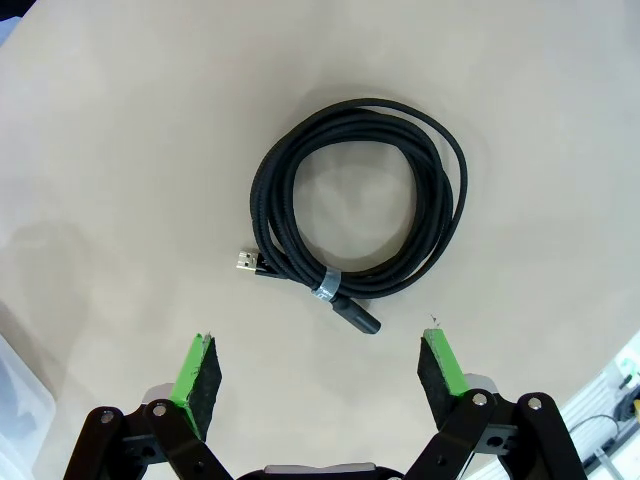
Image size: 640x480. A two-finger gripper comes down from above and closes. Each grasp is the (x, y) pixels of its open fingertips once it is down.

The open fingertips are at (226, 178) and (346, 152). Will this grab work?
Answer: No

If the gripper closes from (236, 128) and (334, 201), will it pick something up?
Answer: Yes

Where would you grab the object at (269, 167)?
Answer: [[386, 167], [438, 105]]

